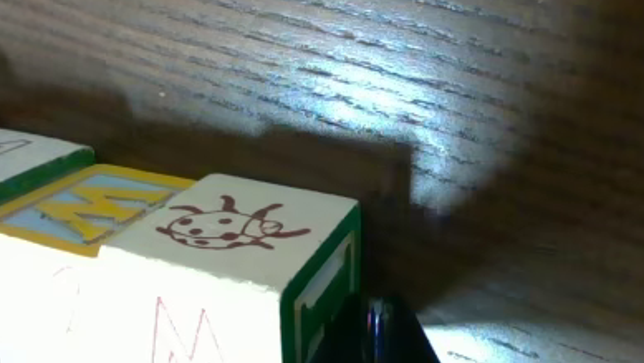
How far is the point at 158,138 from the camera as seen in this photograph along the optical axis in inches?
4.31

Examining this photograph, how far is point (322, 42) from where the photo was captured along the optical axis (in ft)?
0.28

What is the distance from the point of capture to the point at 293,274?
0.247 ft

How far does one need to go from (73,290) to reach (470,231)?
0.209ft

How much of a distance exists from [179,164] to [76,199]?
0.063 feet

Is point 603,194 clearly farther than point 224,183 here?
No

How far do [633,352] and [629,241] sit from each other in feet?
0.07

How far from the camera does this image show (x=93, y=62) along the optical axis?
0.358 feet

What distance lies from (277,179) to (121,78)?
0.123 ft

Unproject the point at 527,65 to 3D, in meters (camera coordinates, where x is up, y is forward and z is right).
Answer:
(0.017, 0.075, 0.030)

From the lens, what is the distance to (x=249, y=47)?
0.305ft

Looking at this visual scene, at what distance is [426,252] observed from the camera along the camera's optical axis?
9.4 centimetres

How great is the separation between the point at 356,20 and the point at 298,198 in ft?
0.10

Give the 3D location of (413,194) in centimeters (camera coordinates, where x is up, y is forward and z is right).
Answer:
(-0.2, 9.1, 1.6)

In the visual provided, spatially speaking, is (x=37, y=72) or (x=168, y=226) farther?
(x=37, y=72)

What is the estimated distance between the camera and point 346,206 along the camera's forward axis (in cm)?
9.3

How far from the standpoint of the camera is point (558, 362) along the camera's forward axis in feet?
0.30

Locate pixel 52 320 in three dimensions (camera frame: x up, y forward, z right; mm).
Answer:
(-22, 92, -44)

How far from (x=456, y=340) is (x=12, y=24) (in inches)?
4.30

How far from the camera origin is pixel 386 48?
3.26 inches
